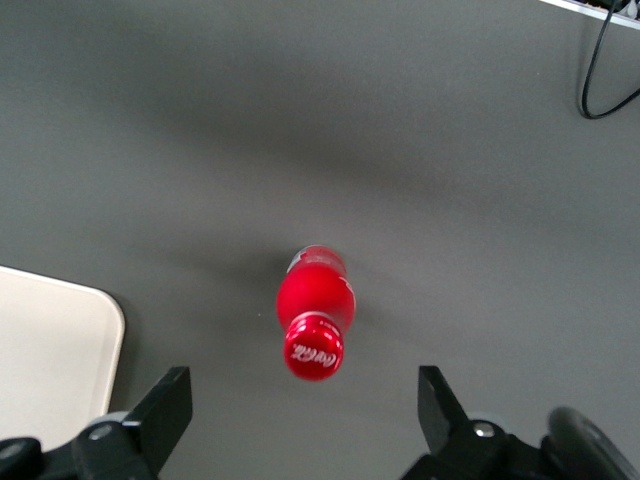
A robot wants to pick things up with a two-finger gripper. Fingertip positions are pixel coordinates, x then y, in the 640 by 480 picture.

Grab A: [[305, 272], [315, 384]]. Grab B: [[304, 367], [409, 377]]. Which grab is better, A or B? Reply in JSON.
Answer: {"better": "A", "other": "finger_hits_object"}

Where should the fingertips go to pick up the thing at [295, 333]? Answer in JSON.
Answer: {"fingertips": [[266, 329], [360, 329]]}

